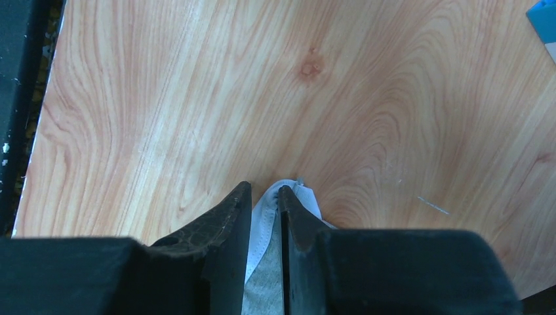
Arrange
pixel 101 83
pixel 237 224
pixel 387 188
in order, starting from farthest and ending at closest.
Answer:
pixel 387 188, pixel 101 83, pixel 237 224

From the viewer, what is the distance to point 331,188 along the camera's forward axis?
15.4 cm

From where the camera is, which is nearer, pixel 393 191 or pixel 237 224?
pixel 237 224

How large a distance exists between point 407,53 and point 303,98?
56mm

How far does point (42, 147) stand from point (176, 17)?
0.311ft

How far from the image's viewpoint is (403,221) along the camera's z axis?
6.36 inches

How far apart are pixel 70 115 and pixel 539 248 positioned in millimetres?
276

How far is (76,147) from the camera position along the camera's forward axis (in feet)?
0.467

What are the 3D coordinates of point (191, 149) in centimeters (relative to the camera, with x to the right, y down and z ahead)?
(-4.4, -0.3, 14.6)

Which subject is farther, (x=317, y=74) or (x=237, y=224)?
(x=317, y=74)

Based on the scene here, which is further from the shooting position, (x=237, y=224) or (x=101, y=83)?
(x=101, y=83)

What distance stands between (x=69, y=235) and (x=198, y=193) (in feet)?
0.249

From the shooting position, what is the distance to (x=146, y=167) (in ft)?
0.481

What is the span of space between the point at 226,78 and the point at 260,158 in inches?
1.73

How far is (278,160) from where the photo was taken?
149 millimetres

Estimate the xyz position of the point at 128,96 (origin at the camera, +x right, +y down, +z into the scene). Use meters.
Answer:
(-0.072, -0.029, 0.138)

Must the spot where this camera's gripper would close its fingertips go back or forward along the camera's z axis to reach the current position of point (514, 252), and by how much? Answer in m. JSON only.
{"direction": "forward", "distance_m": 0.021}

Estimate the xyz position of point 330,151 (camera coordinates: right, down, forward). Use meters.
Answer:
(0.029, -0.002, 0.150)

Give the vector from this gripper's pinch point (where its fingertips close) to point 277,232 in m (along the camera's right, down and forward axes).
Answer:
(0.007, 0.024, 0.005)

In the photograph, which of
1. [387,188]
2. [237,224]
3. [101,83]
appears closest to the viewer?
[237,224]

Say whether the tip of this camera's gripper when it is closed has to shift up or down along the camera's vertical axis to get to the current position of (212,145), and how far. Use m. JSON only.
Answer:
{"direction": "up", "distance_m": 0.023}

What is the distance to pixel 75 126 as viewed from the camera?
0.459 feet

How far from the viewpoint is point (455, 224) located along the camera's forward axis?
16.4 centimetres

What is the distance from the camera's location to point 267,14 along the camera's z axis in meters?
0.132

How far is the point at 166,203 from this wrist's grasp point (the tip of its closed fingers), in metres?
0.053

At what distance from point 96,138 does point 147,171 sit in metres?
0.030

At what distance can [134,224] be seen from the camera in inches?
6.05
